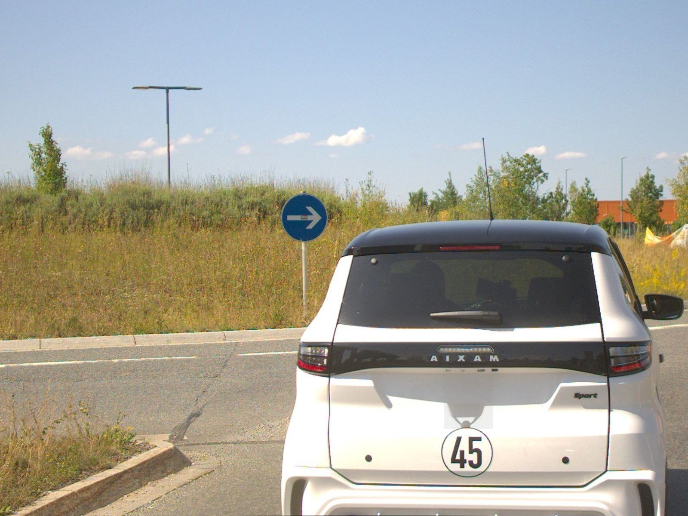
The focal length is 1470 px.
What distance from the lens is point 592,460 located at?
5323 millimetres

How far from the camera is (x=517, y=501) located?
5.35 metres

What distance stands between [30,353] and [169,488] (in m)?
7.81

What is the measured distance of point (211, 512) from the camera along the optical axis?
7.48 meters

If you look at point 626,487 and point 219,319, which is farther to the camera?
point 219,319

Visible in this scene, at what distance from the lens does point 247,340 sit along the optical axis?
53.5 ft

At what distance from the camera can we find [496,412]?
210 inches

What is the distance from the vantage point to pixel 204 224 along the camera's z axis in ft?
74.4

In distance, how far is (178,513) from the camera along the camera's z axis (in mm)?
7387

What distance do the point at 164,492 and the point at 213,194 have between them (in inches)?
672

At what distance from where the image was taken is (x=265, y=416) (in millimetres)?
10630

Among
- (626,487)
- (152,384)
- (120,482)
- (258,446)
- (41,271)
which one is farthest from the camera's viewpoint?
(41,271)

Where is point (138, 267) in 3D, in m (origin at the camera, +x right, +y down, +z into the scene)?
(-2.88, 0.13, 20.69)

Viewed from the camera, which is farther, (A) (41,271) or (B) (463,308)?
(A) (41,271)

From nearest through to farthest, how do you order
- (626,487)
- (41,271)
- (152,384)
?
(626,487), (152,384), (41,271)

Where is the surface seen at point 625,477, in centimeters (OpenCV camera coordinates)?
(102, 79, 531)

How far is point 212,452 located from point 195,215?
1487cm

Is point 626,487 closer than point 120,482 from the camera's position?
Yes

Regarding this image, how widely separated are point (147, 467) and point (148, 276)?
12170 millimetres

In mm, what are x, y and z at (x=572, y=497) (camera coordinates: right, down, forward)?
(826, 860, 5319)

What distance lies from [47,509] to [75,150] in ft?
66.2

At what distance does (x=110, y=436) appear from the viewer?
27.9 feet

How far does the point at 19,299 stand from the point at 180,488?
922 centimetres
